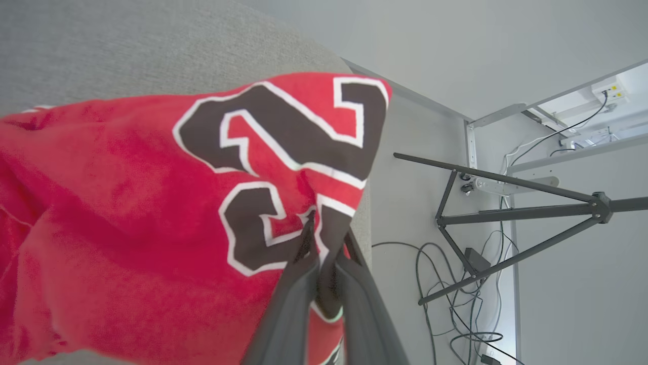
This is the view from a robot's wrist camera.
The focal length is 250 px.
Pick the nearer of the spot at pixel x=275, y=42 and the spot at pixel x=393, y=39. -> The spot at pixel x=275, y=42
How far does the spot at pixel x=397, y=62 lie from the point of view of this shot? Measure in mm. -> About 692 mm
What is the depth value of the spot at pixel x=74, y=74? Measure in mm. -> About 172 mm
